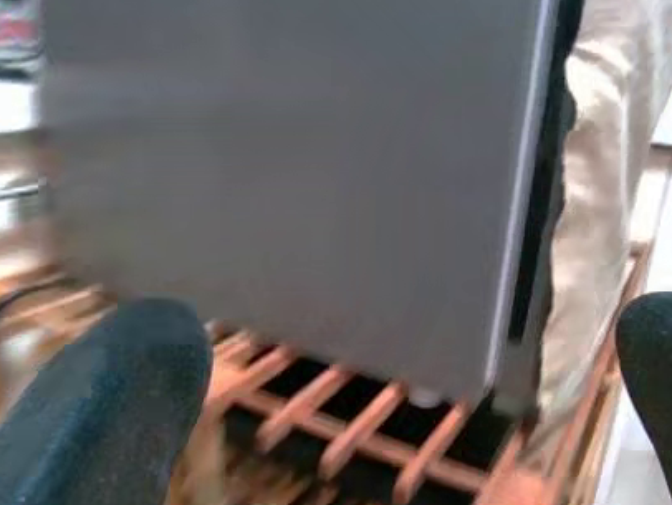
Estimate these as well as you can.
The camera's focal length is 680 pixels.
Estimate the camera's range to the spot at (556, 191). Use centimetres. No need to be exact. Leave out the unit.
37
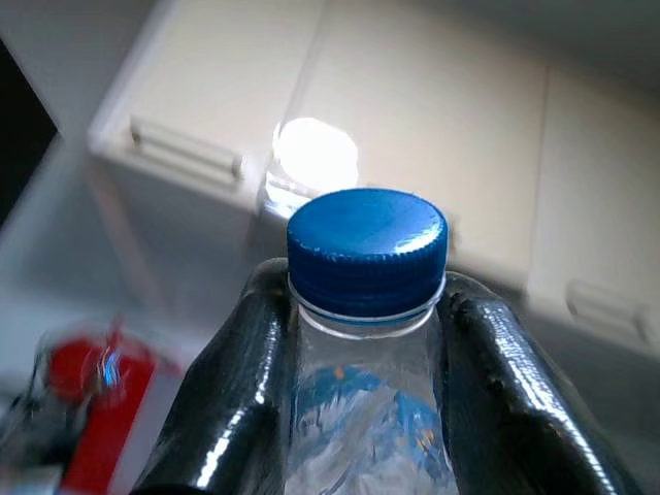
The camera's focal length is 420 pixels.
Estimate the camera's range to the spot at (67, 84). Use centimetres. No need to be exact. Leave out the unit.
91
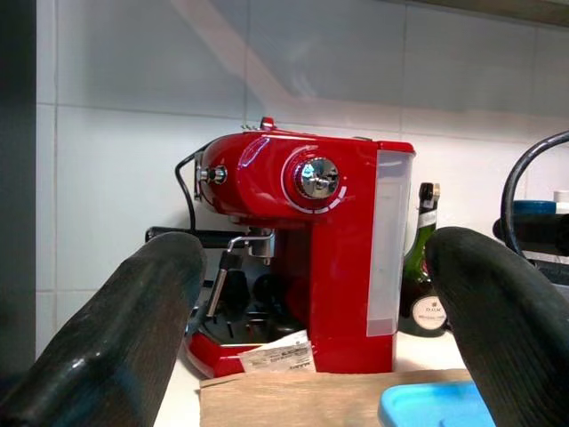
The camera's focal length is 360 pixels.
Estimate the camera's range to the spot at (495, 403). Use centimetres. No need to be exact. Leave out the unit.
7
